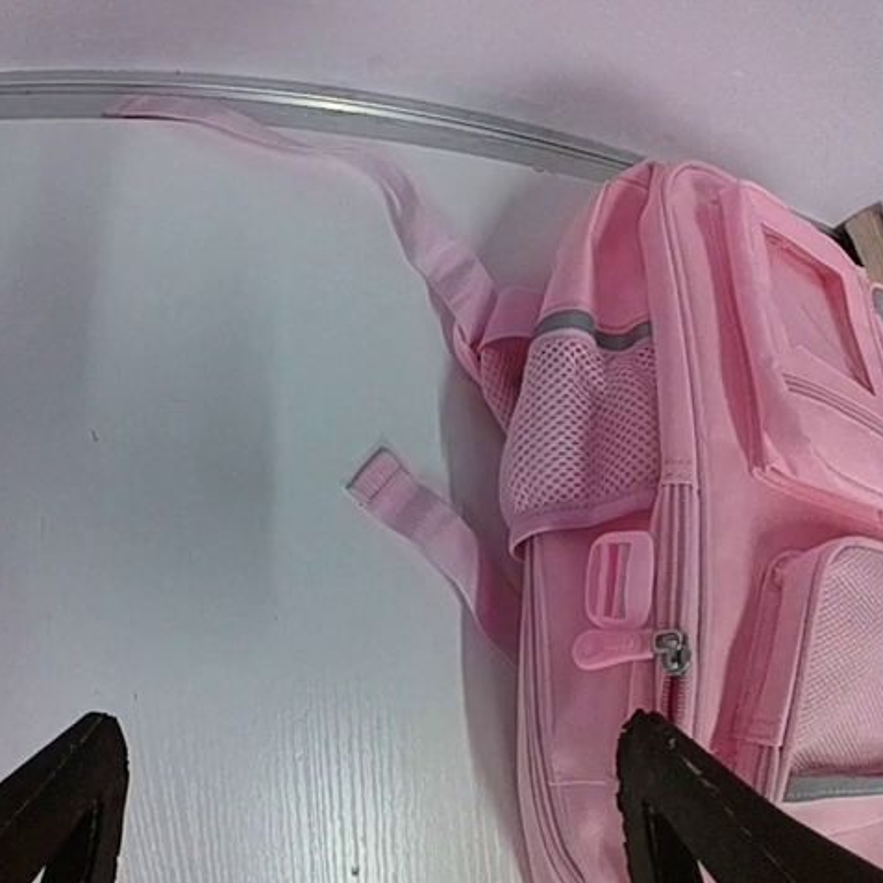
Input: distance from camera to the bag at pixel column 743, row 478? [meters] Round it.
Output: 0.20 m.
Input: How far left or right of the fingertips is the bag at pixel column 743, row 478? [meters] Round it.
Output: 0.13 m right.
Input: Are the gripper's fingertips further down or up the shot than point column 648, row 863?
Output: Up.
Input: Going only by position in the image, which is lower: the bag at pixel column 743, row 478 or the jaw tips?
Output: The jaw tips.
